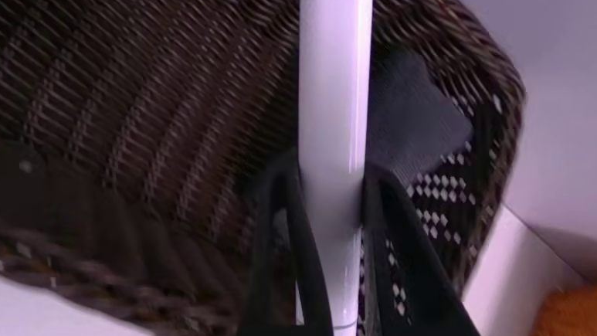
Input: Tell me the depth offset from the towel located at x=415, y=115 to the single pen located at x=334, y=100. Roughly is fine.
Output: -6 in
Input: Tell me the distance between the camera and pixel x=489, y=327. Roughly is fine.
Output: 17 in
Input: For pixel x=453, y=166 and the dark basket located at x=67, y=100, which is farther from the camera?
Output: pixel x=453, y=166
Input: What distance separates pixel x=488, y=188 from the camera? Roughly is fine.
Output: 11 in
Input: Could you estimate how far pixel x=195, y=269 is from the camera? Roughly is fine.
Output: 9 in
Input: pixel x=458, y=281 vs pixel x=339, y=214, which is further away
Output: pixel x=458, y=281
